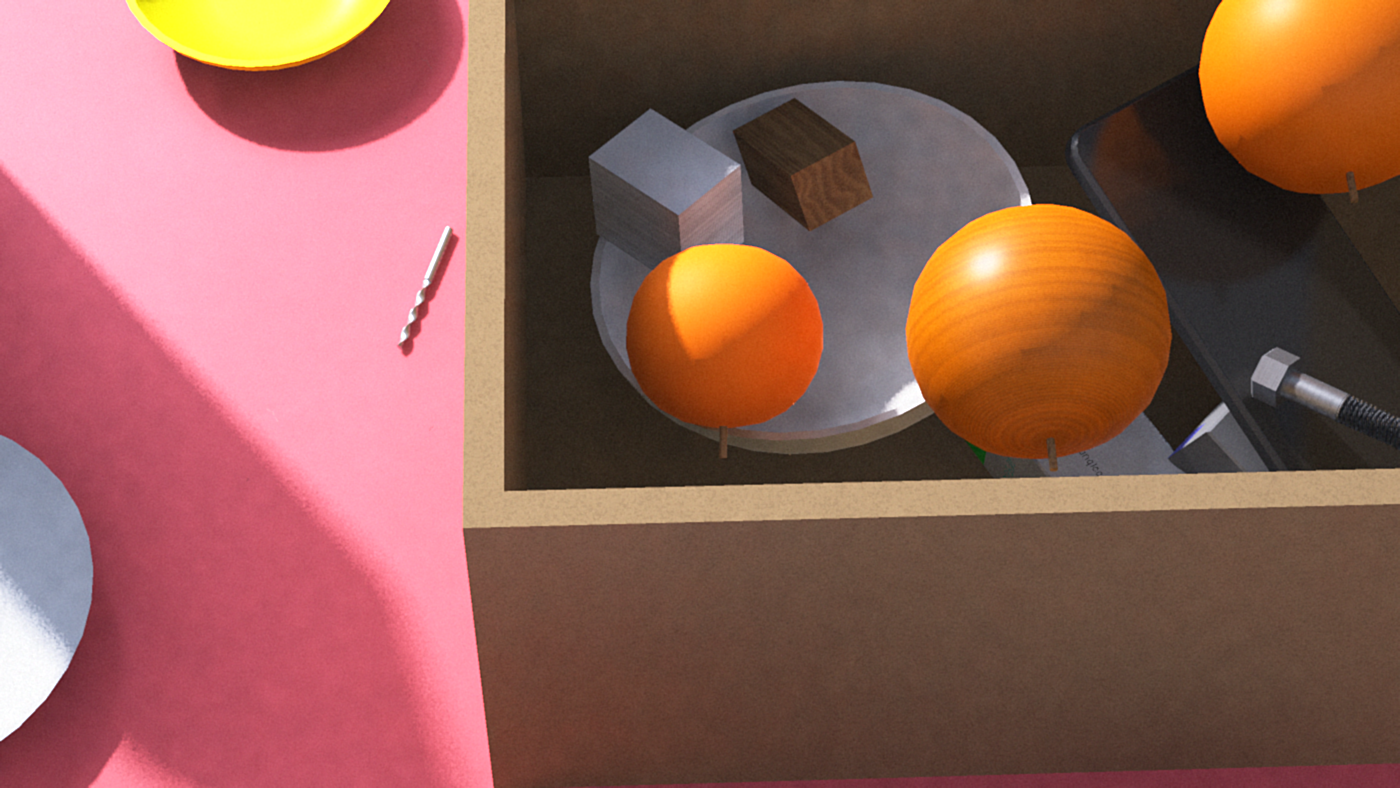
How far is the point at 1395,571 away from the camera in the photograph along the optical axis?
0.78m

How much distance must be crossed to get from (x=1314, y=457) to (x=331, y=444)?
0.34m

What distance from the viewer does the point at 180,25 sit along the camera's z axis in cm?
104.5

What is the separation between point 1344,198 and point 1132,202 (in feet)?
0.51

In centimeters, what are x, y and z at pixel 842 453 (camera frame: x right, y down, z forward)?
(5.0, 2.1, 94.9)

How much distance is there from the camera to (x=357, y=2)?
1054 mm

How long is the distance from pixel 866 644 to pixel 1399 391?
221 millimetres

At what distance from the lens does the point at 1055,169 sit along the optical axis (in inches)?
40.11

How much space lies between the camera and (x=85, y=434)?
95.2 cm

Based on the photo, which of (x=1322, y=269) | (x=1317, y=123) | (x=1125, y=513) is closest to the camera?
(x=1125, y=513)

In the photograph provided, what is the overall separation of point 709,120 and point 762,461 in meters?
0.12

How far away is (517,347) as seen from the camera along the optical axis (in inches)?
34.59

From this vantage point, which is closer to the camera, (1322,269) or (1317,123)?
(1317,123)

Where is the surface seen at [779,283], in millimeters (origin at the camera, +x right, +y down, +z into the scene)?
(25, -34, 841)

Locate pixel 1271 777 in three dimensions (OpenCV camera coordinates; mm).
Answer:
(188, 126, 886)

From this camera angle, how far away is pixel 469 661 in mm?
906

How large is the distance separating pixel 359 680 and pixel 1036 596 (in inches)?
9.65

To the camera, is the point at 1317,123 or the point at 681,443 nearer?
the point at 1317,123

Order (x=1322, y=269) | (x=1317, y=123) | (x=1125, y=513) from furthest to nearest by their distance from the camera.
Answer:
(x=1322, y=269), (x=1317, y=123), (x=1125, y=513)

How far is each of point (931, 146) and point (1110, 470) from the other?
0.13m

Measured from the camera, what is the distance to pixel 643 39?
949mm

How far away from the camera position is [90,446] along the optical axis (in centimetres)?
95.0

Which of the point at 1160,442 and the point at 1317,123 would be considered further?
the point at 1160,442
